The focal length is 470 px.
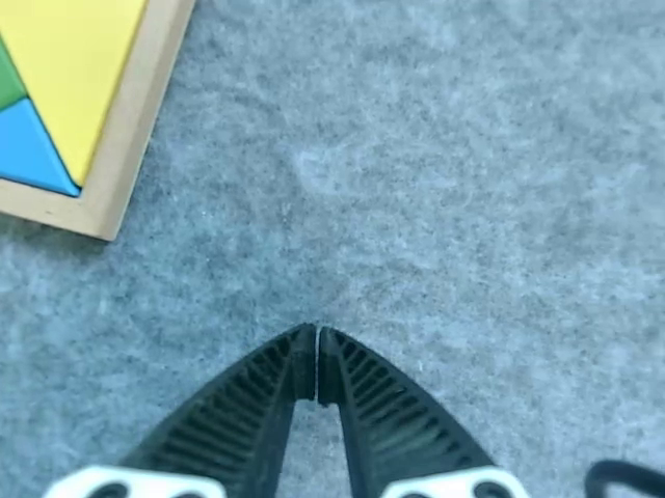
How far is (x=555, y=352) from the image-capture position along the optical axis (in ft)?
0.440

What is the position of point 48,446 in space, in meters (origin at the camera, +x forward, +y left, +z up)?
(0.131, 0.083, -0.055)

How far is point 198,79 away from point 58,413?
106 mm

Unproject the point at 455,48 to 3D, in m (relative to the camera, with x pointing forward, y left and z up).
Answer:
(0.147, -0.035, 0.063)

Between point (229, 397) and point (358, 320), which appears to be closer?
point (229, 397)

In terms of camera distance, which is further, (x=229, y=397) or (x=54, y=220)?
(x=54, y=220)

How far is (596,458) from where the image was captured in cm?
13.0

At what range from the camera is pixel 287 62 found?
0.146m

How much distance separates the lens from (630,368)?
0.133m

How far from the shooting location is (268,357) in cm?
11.1

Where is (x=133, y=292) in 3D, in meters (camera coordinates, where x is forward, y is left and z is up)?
(0.138, 0.062, -0.013)

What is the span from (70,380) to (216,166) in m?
0.074

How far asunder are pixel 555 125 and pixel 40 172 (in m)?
0.151

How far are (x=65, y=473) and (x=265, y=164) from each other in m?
0.104

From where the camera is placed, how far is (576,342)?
13.4 cm

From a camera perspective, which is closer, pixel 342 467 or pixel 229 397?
pixel 229 397

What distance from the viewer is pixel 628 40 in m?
0.147

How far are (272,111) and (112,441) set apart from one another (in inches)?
4.18

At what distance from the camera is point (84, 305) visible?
5.41 inches

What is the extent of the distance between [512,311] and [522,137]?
5.3 cm

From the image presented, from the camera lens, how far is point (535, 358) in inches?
5.27
